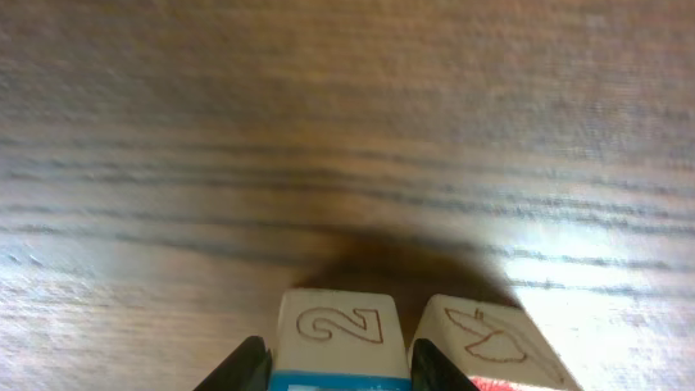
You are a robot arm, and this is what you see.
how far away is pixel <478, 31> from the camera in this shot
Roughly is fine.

Somewhere near 92 millimeters.

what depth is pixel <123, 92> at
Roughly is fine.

It's 93 millimeters away.

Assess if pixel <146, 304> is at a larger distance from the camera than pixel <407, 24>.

Yes

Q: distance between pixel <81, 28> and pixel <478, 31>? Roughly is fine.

Just about 86 millimeters.

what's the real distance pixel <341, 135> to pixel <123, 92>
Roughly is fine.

It's about 50 millimeters.

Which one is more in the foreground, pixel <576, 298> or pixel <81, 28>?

Pixel <81, 28>, it seems.

